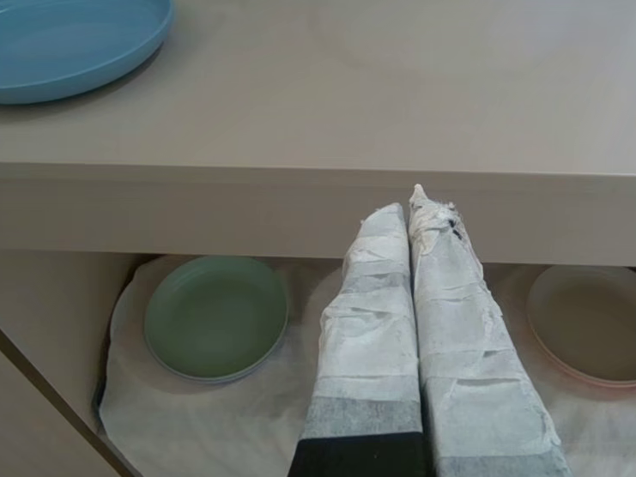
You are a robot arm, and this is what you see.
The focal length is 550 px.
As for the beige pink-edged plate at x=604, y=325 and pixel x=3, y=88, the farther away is the beige pink-edged plate at x=604, y=325.
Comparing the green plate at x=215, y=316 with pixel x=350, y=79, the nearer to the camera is pixel x=350, y=79.
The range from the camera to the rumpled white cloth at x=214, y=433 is 711 mm.
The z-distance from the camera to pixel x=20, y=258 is 580 mm.
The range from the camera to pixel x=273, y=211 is 363 mm.
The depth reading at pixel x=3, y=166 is 356 mm.
